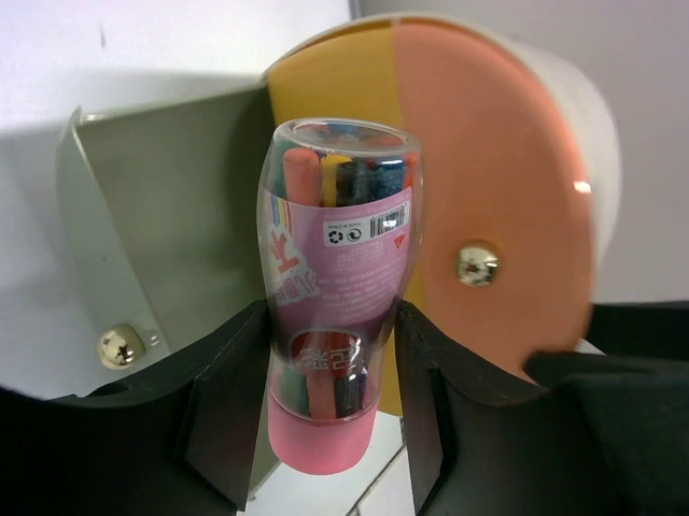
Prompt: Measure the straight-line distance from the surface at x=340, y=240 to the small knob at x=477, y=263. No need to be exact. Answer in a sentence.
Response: A straight line from the surface at x=340, y=240 to the small knob at x=477, y=263 would be 10 cm long.

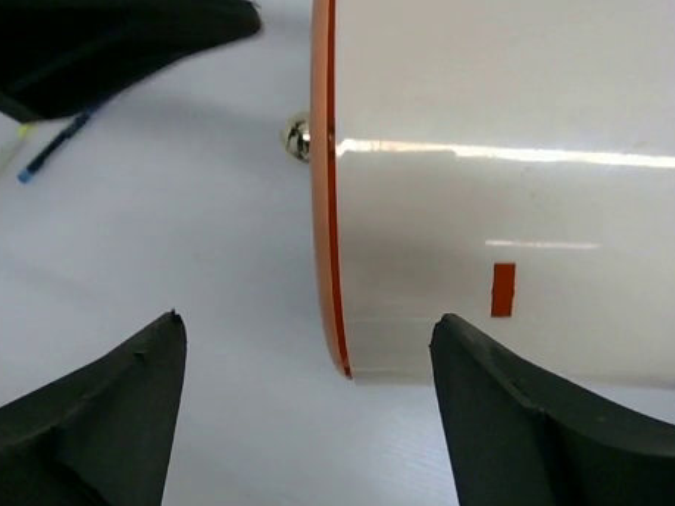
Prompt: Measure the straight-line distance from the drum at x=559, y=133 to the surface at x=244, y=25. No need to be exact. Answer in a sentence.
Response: A straight line from the drum at x=559, y=133 to the surface at x=244, y=25 would be 10 cm long.

